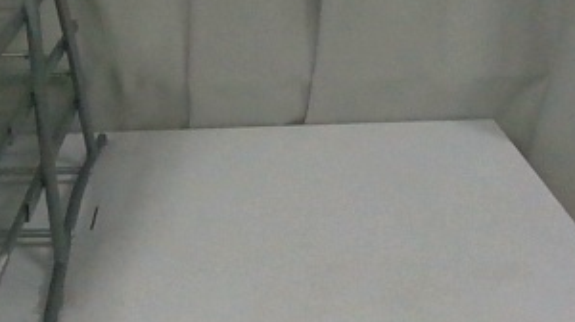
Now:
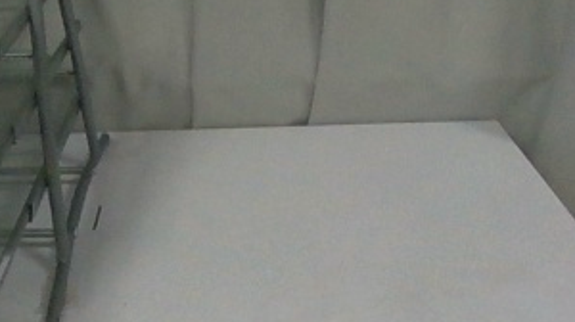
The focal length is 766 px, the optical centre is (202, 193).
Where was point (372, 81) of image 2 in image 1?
[369, 80]
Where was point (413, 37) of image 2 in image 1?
[409, 36]
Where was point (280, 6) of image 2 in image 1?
[277, 6]
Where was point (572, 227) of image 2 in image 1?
[568, 225]
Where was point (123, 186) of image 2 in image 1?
[121, 186]
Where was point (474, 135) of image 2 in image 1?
[471, 133]
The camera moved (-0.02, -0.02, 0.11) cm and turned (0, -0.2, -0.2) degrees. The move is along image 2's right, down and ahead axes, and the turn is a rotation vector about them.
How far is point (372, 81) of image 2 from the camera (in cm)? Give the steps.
In image 1: (369, 80)
Lens distortion: small
Corrected for the turn = (369, 80) rotated by (0, 0.2, 0.2) degrees = (372, 81)
Parallax in x = 372 - 372 = 0 px, too small to triangulate
Depth ≈ 73.0 cm
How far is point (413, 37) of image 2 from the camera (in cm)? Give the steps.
In image 1: (409, 36)
Lens distortion: small
Corrected for the turn = (409, 36) rotated by (0, 0.2, 0.2) degrees = (412, 37)
Parallax in x = 412 - 413 = -1 px, too small to triangulate
Depth ≈ 70.9 cm
